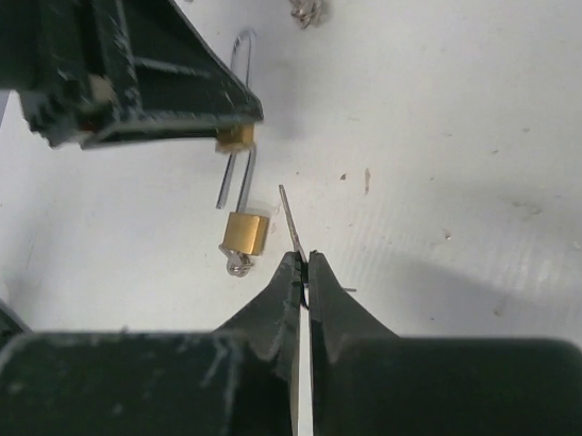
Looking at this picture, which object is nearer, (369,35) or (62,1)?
(62,1)

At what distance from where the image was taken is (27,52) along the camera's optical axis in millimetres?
158

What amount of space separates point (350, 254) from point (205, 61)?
12.9 centimetres

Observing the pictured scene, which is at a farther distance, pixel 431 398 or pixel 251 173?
pixel 251 173

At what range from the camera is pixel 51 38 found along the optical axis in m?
0.15

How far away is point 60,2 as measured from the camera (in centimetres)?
15.0

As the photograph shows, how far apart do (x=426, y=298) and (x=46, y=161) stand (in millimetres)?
476

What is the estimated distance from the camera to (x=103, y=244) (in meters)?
0.40

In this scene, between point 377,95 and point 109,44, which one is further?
point 377,95

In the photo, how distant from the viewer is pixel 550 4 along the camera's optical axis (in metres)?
0.19

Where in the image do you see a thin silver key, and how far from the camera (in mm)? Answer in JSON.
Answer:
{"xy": [291, 223], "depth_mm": 267}

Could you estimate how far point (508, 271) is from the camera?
0.19 m

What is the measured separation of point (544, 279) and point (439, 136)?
87 mm

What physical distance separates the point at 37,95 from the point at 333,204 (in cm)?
15.7

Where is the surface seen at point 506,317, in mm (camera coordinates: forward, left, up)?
(185, -99, -46)

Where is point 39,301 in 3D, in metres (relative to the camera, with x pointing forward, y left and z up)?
(0.457, 0.271, -0.090)

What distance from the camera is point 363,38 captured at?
10.02 inches

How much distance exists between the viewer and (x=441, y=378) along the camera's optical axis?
32 millimetres
